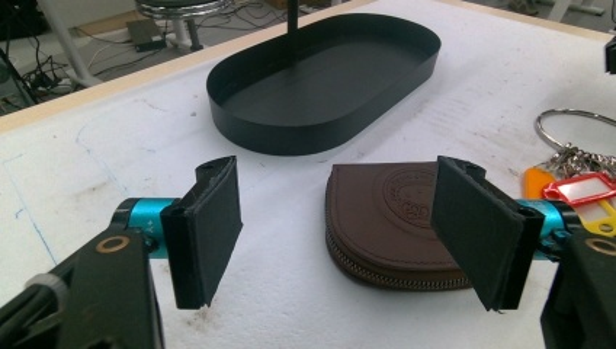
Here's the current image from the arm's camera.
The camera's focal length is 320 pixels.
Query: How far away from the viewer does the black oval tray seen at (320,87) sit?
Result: about 33.8 cm
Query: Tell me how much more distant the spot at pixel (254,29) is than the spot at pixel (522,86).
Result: about 175.2 cm
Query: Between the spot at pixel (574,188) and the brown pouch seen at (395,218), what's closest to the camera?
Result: the brown pouch seen at (395,218)
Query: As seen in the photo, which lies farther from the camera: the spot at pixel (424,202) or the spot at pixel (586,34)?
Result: the spot at pixel (586,34)
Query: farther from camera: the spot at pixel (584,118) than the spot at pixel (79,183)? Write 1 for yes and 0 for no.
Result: 1
